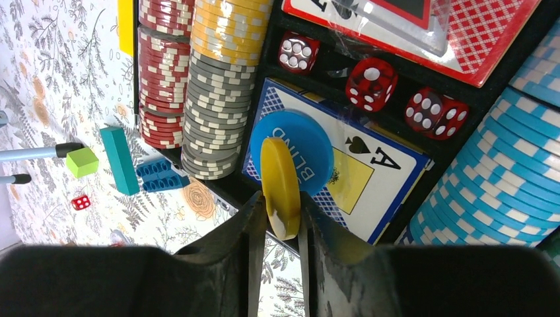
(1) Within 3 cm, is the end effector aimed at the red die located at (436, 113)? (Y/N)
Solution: N.
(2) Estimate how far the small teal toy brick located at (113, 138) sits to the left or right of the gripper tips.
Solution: 17.5 cm left.
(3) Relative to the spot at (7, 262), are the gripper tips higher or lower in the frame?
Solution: Higher.
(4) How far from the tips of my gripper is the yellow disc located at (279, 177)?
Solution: 2.2 cm.
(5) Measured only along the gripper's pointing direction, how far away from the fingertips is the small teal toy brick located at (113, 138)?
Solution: 12.6 cm.
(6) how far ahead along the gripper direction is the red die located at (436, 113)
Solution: 0.6 cm.
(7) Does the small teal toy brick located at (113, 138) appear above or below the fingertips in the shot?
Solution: Above.
